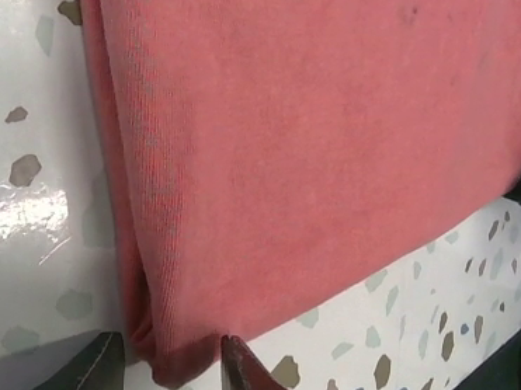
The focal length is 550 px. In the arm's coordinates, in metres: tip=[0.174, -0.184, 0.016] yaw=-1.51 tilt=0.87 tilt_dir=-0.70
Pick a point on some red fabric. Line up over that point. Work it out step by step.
Red fabric: at (313, 80)
Going straight down, the gripper lands at: (169, 344)
Error right in the picture ≈ 0.052 m
Error up in the picture ≈ 0.071 m
Picture right, in the arm's axes = (cos(yaw), sin(yaw)) = (cos(-1.51), sin(-1.51)) = (0.061, -0.998)
Picture up, in the arm's axes = (-sin(yaw), cos(yaw)) = (0.998, 0.061)
Move = error right × picture right + error up × picture up = 0.052 × (0.061, -0.998) + 0.071 × (0.998, 0.061) = (0.074, -0.048) m
New position = tip + move = (0.174, -0.184) + (0.074, -0.048) = (0.248, -0.232) m
Distance to move = √(0.074² + (-0.048)²) = 0.088 m
Lined up to begin with (within 0.02 m)? 0.088 ≥ 0.02, so no
